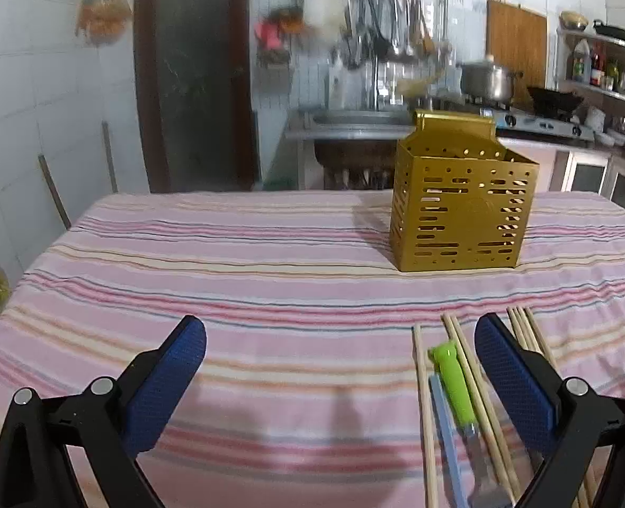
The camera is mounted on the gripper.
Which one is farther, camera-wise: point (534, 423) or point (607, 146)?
Point (607, 146)

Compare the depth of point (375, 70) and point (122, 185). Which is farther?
Point (122, 185)

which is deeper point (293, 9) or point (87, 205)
Point (87, 205)

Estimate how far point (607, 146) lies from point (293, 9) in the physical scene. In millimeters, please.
1714 mm

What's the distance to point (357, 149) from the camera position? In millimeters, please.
1095 mm

